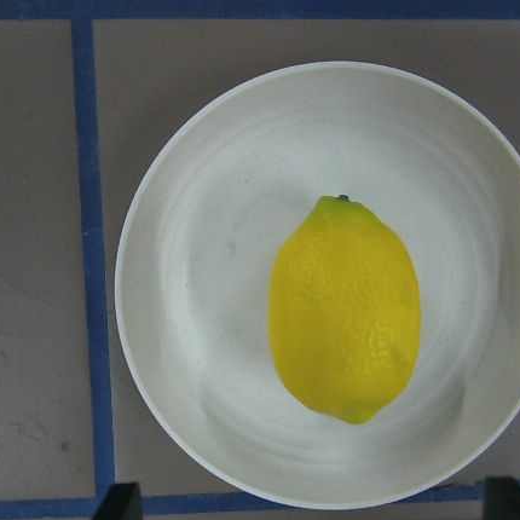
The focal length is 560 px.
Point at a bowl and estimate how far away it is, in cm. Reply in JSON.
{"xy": [374, 133], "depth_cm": 26.1}
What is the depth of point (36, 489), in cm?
27.5
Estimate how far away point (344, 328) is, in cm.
20.7
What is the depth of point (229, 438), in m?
0.26
